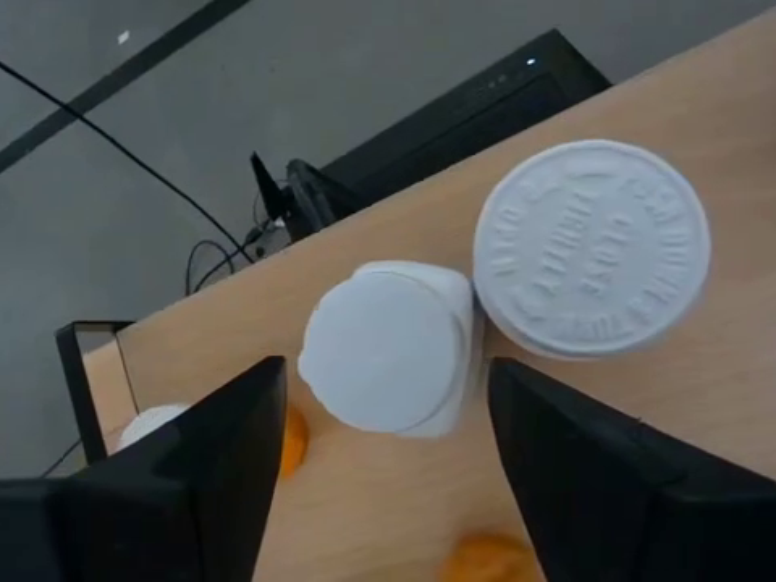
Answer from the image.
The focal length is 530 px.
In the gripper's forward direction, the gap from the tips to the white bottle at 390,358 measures 15 mm.
